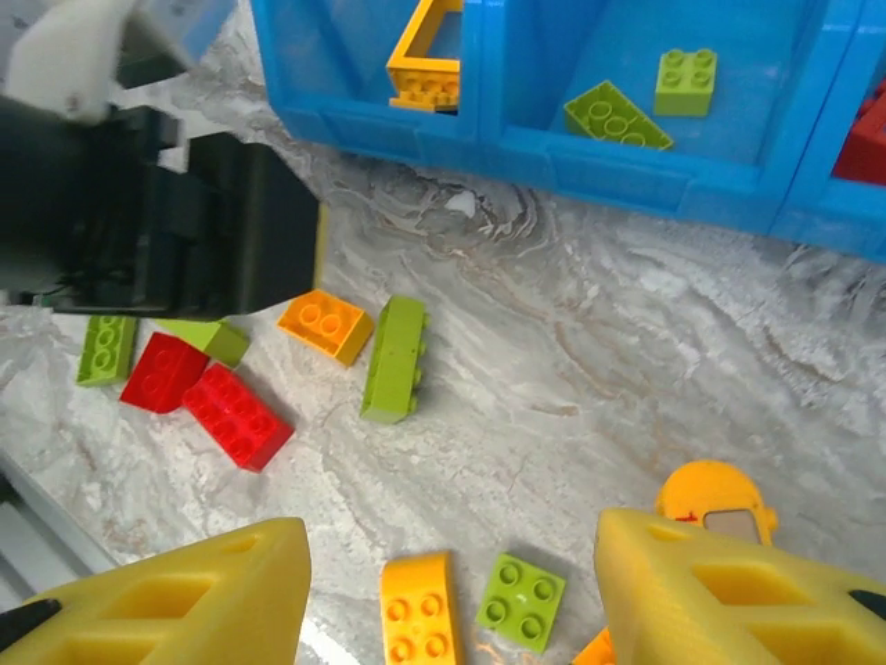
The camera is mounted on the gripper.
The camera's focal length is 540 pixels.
If the red lego near <223, 405> gets towed away from the middle of the image, which side goes last, right or left?
Right
Which way do you tap the red lego near <223, 405>, right or left in this view, to close the gap between it and the lime green brick near <601, 114>?
Right
If the bright blue three-compartment plastic bin near <745, 166> were nudged toward the picture's centre line, which way would it travel, left or right?
Left
Pulling a blind down over this picture from the top, which disappears first: the red lego near <223, 405> or the lime green brick near <601, 114>?
The lime green brick
A graduated filter darkens the photo progressively toward its top edge. Which of the lime green brick near <601, 114> or the red lego near <223, 405> gets darkened more?
The lime green brick
Tap the longer lime brick near <389, 401> on its left side, camera view. Does the longer lime brick near <389, 401> end up closer or farther, relative to the lime green brick near <601, 114>?
Closer
